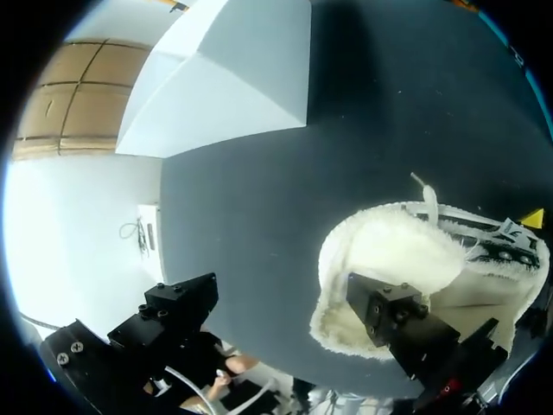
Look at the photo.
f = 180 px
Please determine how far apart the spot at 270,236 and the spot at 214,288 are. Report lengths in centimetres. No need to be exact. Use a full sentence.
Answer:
The Euclidean distance from the spot at 270,236 to the spot at 214,288 measures 12 centimeters.
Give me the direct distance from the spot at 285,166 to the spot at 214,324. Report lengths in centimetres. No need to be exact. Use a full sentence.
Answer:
The spot at 285,166 and the spot at 214,324 are 32 centimeters apart.
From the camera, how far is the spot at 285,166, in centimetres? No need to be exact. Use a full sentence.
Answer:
The z-distance from the camera to the spot at 285,166 is 20 centimeters.
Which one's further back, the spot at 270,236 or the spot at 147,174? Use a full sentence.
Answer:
Looking at the spot at 270,236 and the spot at 147,174, the one further back is the spot at 147,174.
